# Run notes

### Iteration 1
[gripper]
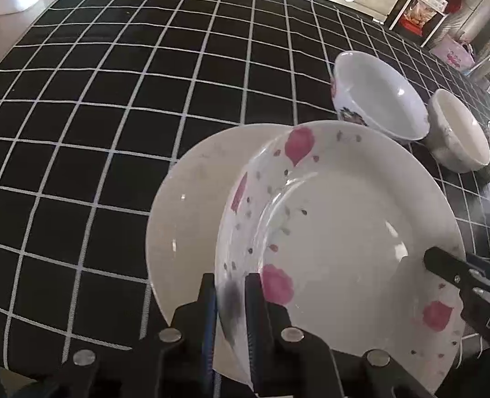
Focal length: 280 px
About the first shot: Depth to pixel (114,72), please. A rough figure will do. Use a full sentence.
The camera sees pixel (114,72) at a depth of 24cm.

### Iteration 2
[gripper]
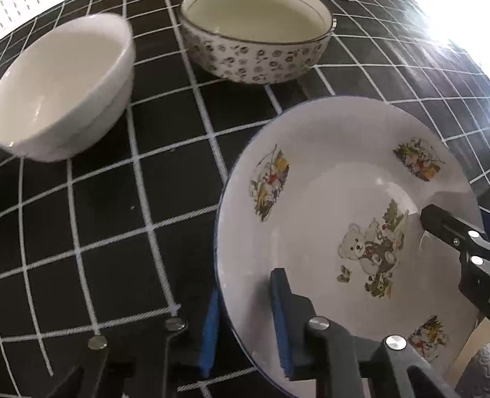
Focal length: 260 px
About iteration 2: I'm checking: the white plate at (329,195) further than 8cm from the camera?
Yes.
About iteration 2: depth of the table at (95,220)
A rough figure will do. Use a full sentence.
The camera sees the table at (95,220) at a depth of 14cm.

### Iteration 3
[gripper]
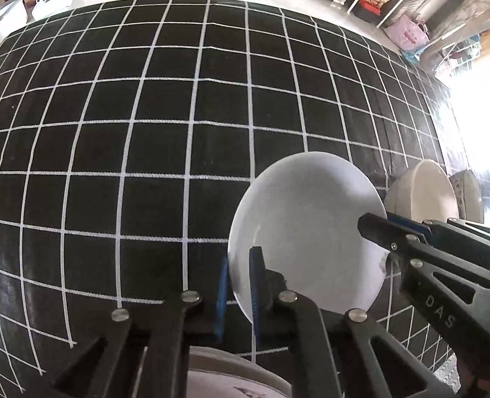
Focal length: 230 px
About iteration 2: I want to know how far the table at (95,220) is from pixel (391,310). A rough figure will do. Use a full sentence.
The table at (95,220) and pixel (391,310) sit about 19cm from each other.
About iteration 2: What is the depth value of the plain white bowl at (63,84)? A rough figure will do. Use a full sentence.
The plain white bowl at (63,84) lies at roughly 14cm from the camera.
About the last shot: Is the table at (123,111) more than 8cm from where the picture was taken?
Yes.
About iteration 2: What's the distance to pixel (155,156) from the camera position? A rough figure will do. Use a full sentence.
The camera's distance to pixel (155,156) comes out to 15cm.
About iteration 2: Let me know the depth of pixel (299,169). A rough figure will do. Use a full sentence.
The distance between the lens and pixel (299,169) is 14cm.
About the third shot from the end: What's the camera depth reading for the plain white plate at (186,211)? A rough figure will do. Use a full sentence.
In camera coordinates, the plain white plate at (186,211) has a depth of 16cm.
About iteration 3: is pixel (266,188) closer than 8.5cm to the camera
No.
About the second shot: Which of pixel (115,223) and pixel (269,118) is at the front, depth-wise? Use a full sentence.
Of the two, pixel (115,223) and pixel (269,118), the one nearest the camera is pixel (115,223).
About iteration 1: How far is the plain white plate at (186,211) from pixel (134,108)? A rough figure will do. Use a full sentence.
distance from the plain white plate at (186,211) to pixel (134,108) is roughly 12cm
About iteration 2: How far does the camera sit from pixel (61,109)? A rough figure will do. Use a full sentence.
Pixel (61,109) appears at a camera distance of 14cm.
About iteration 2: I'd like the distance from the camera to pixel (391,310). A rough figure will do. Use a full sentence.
The distance from the camera to pixel (391,310) is 12cm.
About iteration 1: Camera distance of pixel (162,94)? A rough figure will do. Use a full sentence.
In camera coordinates, pixel (162,94) has a depth of 24cm.
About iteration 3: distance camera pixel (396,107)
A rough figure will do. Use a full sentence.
The depth of pixel (396,107) is 26cm.
